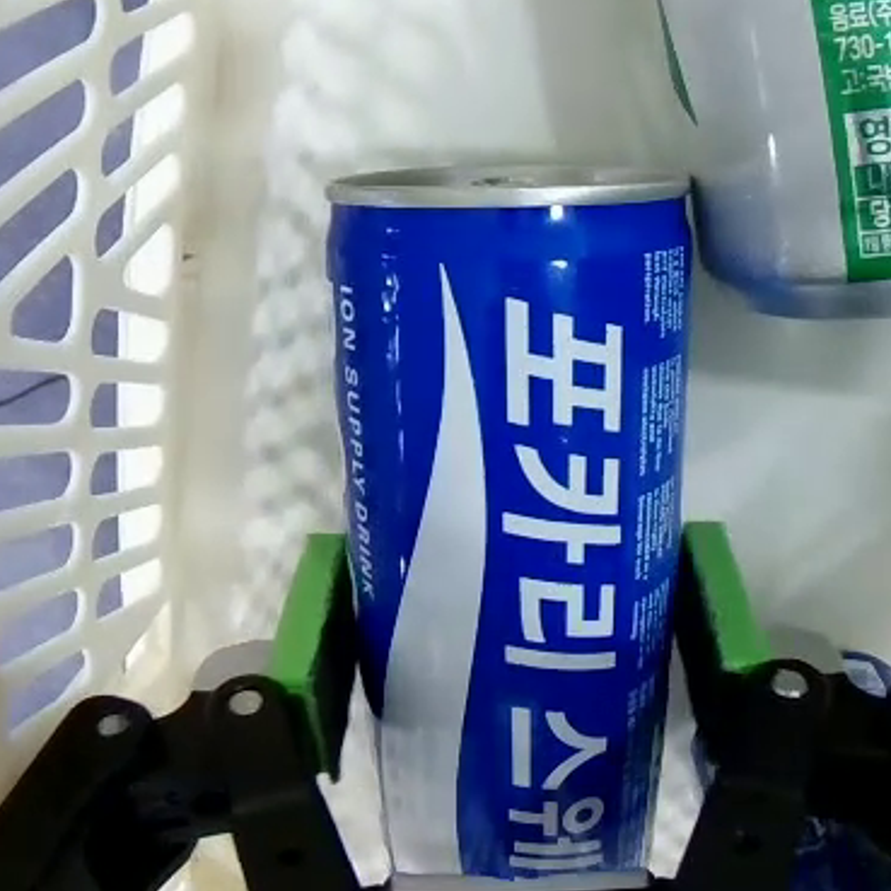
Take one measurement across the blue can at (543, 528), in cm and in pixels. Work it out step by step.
True span ≈ 4.7 cm
Opposite edges: (346, 528), (679, 528)
Span in pixels = 679 − 346 = 333 px
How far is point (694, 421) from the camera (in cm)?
15.8
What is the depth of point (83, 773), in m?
0.08
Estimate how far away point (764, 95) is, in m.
0.10
